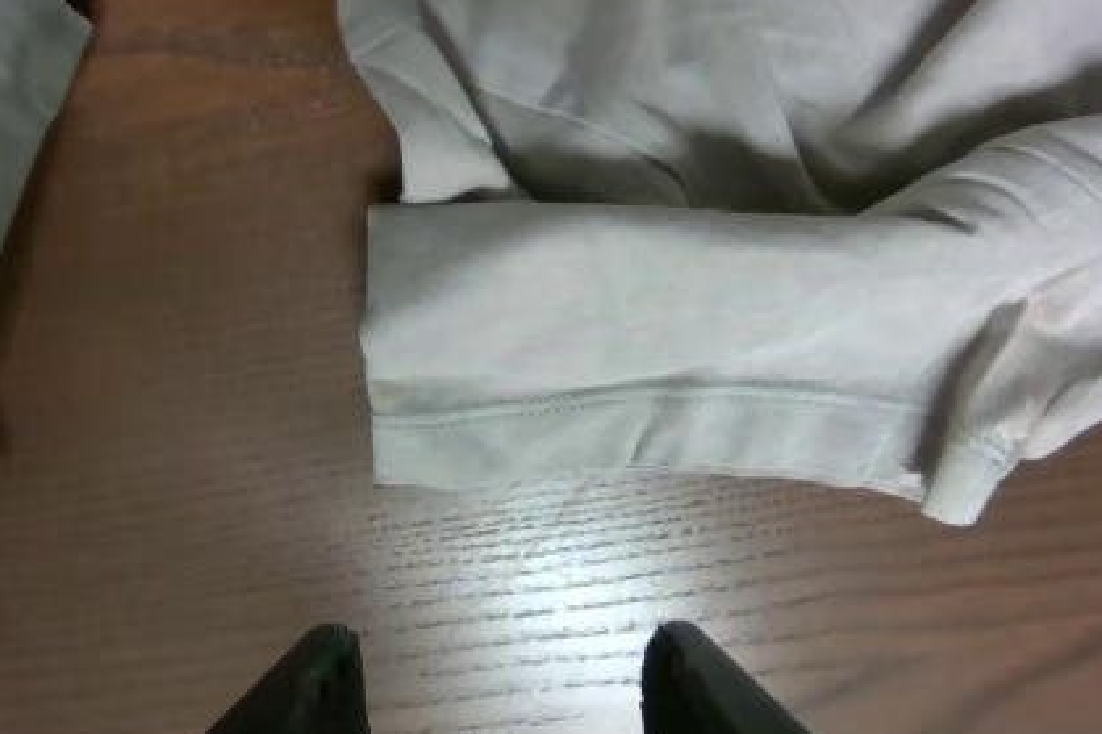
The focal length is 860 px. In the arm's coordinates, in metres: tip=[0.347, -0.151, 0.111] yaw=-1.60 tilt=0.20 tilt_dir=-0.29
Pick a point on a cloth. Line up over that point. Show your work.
Cloth: pixel (871, 156)
Going straight down, the gripper lands at: (477, 378)
Gap right in the picture ≈ 0.093 m
Gap up in the picture ≈ 0.054 m
Picture right, in the arm's axes = (cos(yaw), sin(yaw)) = (cos(-1.60), sin(-1.60)) = (-0.029, -1.000)
Picture up, in the arm's axes = (-sin(yaw), cos(yaw)) = (1.000, -0.029)
Move = gap right × picture right + gap up × picture up = 0.093 × (-0.029, -1.000) + 0.054 × (1.000, -0.029) = (0.051, -0.095) m
New position = tip + move = (0.347, -0.151) + (0.051, -0.095) = (0.398, -0.246) m
Distance to move = √(0.051² + (-0.095)²) = 0.108 m
Lined up before moving (within 0.02 m)? 0.108 ≥ 0.02, so no
